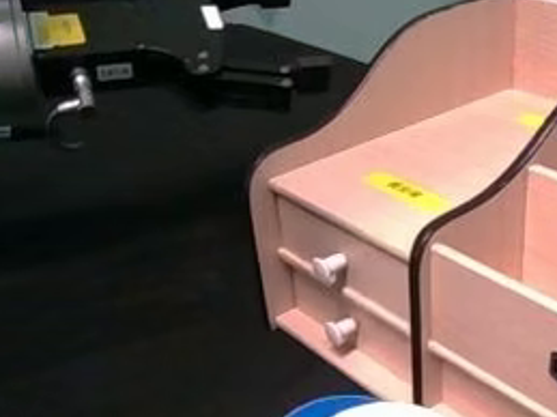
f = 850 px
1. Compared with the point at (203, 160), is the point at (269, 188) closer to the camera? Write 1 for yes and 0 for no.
1
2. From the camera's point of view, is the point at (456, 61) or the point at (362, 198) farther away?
The point at (456, 61).
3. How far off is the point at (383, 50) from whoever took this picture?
17.1 inches.
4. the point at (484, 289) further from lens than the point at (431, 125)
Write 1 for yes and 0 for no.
0
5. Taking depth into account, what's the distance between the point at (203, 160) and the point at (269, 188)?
9.6 inches.
